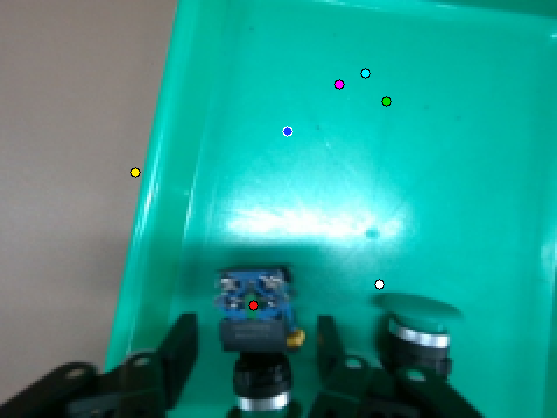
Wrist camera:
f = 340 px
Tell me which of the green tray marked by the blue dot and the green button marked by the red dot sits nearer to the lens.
The green button.
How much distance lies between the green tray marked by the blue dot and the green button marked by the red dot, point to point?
4.0 inches.
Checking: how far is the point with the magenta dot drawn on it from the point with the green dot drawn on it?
1.2 inches.
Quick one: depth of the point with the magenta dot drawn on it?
7.9 inches.
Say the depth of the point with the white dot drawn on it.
7.5 inches.
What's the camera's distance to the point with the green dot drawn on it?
7.9 inches.
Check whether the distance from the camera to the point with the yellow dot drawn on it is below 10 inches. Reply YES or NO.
YES.
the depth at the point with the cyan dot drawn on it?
8.0 inches.
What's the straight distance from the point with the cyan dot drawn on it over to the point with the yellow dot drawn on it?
5.9 inches.
